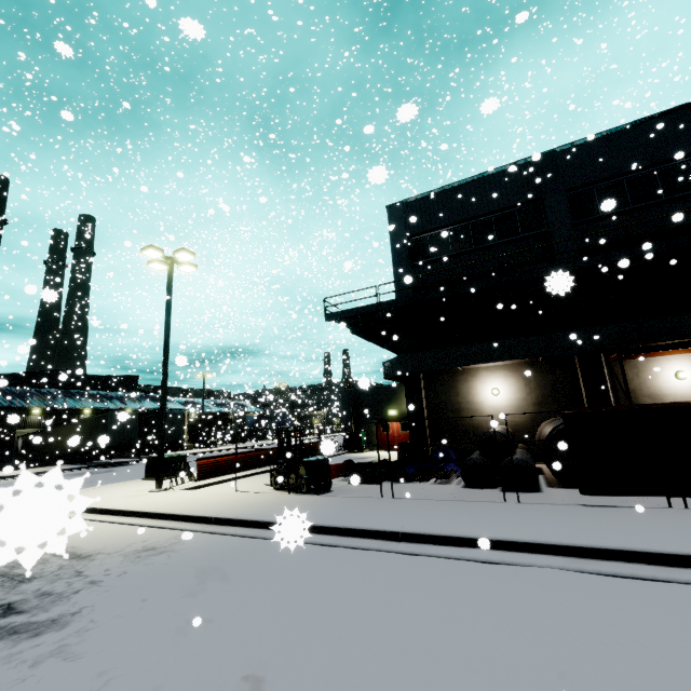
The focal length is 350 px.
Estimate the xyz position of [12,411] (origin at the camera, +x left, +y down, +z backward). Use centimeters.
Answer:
(3453, 688, -3581)

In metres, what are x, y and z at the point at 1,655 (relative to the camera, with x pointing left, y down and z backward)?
(4.00, 3.61, -4.02)

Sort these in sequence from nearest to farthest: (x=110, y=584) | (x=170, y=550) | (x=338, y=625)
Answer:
(x=338, y=625)
(x=110, y=584)
(x=170, y=550)

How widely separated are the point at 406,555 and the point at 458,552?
914 millimetres

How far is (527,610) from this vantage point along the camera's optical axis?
4258mm

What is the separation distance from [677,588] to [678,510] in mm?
3403

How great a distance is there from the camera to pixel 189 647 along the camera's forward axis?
3.96 meters

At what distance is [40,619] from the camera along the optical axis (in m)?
4.82

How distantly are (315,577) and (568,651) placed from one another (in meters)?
3.51

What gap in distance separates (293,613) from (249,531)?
3.89 meters

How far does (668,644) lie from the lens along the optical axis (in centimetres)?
350

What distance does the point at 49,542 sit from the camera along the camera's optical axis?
0.55 m

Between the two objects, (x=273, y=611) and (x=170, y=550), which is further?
(x=170, y=550)

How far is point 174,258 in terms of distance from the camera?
15.6 m

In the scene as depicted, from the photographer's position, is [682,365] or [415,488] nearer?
[415,488]

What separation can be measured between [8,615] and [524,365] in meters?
17.9

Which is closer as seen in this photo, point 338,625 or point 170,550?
point 338,625

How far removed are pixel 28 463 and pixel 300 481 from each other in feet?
123

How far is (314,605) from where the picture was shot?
471 cm

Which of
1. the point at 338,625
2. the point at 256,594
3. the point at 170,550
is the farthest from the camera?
the point at 170,550

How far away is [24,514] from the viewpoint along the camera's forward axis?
534 millimetres

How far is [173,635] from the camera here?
166 inches

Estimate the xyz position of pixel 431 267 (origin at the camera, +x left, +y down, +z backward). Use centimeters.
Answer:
(-482, -440, -1941)
